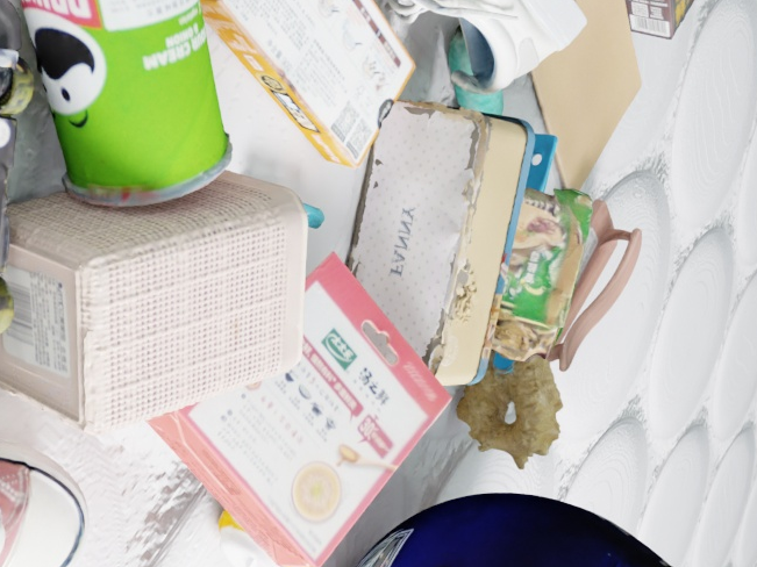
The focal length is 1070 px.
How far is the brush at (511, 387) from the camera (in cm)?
80.9
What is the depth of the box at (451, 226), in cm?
64.9
